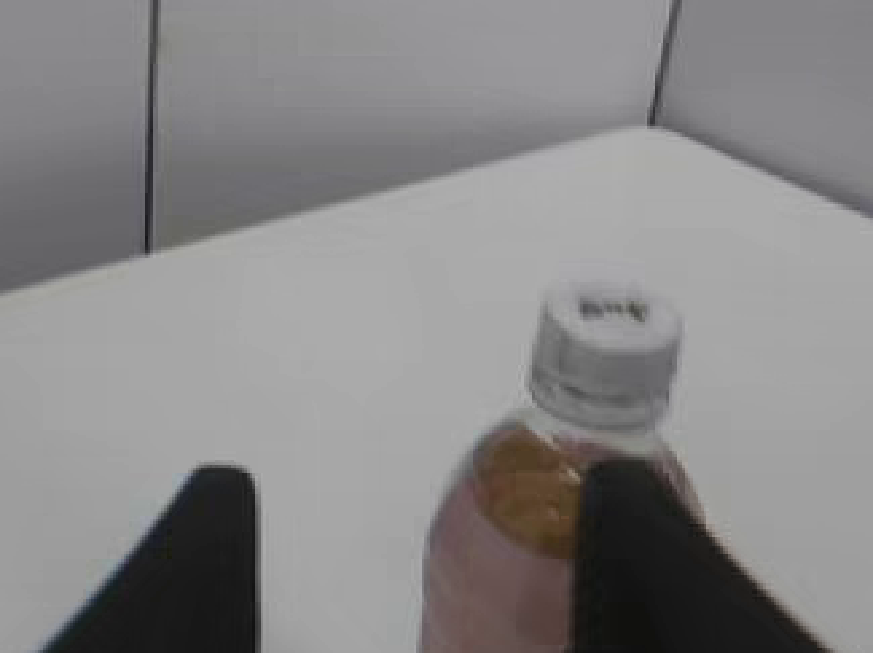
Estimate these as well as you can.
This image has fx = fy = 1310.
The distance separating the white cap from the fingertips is 13 cm.
